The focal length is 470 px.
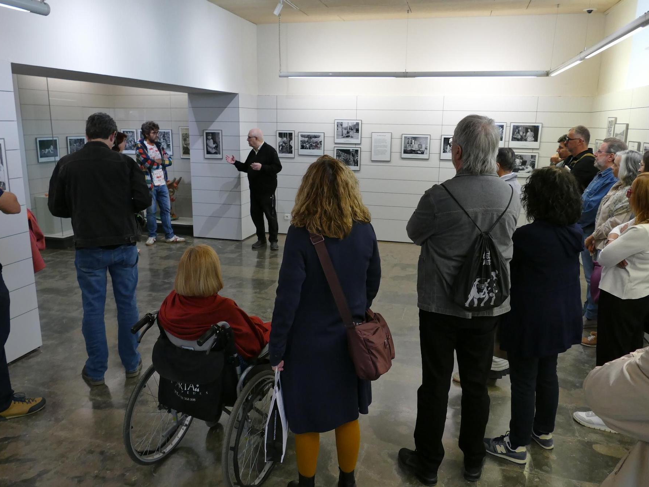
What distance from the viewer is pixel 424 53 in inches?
293

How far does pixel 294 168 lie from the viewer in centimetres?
825

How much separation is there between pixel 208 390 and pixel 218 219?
231 inches

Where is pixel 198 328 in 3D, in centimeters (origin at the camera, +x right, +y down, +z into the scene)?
(-61, 41, 228)

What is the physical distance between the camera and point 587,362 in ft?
12.8

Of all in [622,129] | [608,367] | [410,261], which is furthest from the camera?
[410,261]

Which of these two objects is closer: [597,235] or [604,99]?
[597,235]

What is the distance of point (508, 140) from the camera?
7430 mm

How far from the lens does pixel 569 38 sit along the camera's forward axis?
6.97 metres

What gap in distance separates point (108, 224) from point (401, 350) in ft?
8.31

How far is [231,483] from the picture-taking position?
2.18 m

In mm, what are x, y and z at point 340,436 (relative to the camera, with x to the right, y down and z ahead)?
(76, 900, 2221)

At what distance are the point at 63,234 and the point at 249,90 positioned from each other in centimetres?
371

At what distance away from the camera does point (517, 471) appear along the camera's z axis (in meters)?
2.62

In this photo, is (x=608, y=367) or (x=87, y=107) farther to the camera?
(x=87, y=107)

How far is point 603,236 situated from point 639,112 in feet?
7.57

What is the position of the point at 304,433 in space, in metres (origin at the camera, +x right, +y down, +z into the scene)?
(-0.09, 0.86, 2.15)

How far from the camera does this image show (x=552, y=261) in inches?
92.6

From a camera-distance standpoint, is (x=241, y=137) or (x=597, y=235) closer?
(x=597, y=235)

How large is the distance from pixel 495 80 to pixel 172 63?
188 inches

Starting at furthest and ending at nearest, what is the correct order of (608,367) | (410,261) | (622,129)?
(410,261) > (622,129) > (608,367)

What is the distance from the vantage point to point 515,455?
2.67 meters

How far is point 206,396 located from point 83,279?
5.07 ft
